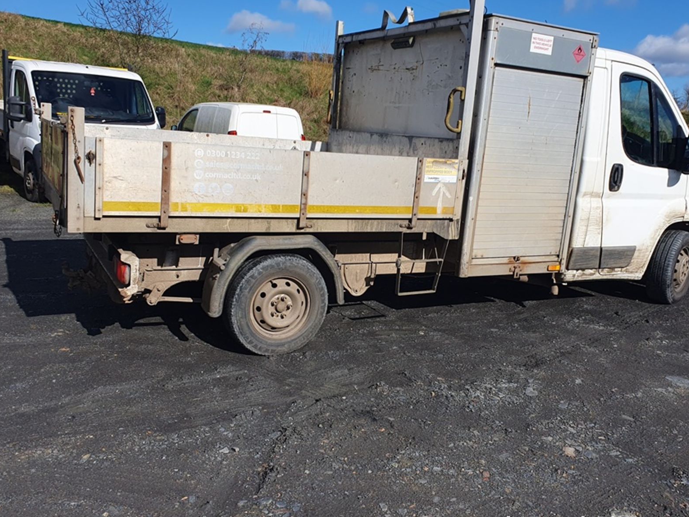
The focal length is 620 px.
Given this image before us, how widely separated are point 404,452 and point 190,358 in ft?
6.20

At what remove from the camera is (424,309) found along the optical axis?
6.49 m

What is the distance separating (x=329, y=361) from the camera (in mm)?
4929

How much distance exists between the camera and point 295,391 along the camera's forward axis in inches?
171

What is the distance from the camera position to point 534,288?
7707 millimetres

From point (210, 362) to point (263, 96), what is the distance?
71.4 ft

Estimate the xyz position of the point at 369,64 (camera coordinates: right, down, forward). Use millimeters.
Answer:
(271, -2137, 6755)

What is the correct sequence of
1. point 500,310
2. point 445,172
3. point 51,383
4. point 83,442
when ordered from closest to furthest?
1. point 83,442
2. point 51,383
3. point 445,172
4. point 500,310

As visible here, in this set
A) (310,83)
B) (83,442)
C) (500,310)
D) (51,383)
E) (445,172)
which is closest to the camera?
(83,442)

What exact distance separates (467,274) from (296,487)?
9.45 ft

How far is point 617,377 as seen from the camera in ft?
16.9

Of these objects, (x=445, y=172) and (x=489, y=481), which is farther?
(x=445, y=172)

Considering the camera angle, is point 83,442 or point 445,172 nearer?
point 83,442

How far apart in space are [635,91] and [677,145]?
88cm

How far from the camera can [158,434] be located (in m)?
3.61

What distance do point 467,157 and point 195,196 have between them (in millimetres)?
2416

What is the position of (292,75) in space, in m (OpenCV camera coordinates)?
(-2.24, -7.89, 26.32)

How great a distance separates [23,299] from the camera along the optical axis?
18.2ft

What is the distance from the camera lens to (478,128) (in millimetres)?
5254

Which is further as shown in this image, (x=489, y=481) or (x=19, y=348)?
(x=19, y=348)

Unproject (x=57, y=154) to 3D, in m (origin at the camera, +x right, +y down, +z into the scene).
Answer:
(-2.10, -0.76, 4.43)

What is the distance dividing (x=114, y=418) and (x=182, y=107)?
1973 centimetres

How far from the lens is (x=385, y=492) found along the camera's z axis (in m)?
3.27
